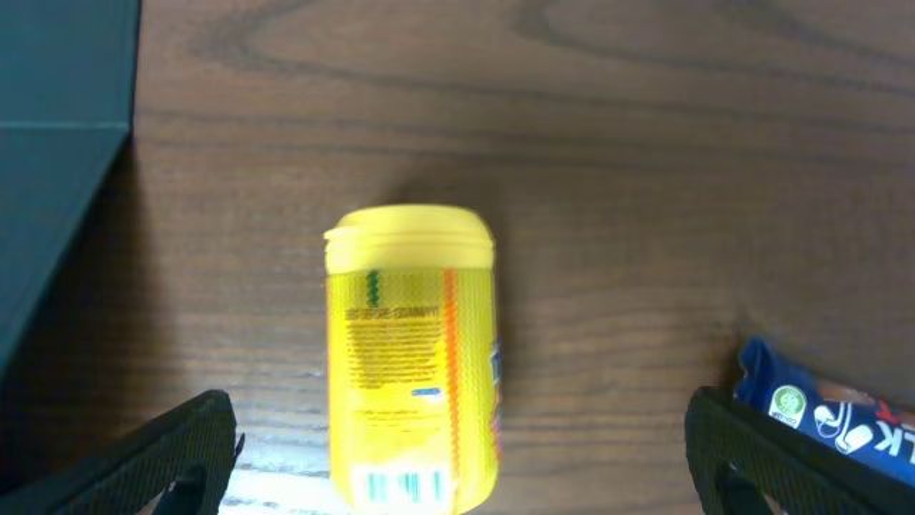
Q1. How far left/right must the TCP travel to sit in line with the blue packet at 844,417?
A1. right by 141 mm

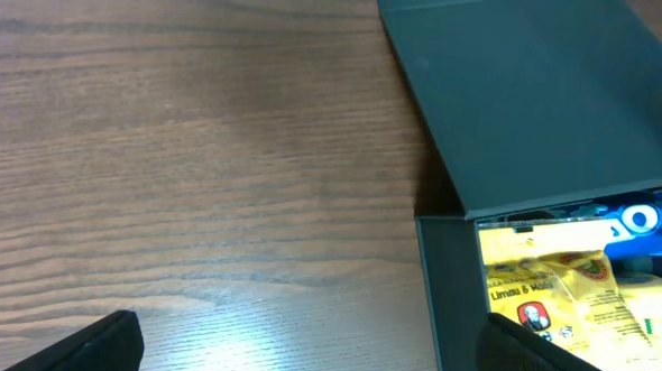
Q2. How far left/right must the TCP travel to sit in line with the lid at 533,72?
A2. right by 162 mm

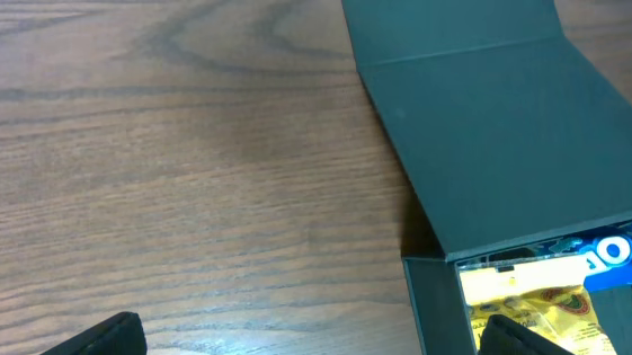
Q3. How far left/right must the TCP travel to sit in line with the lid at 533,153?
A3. right by 160 mm

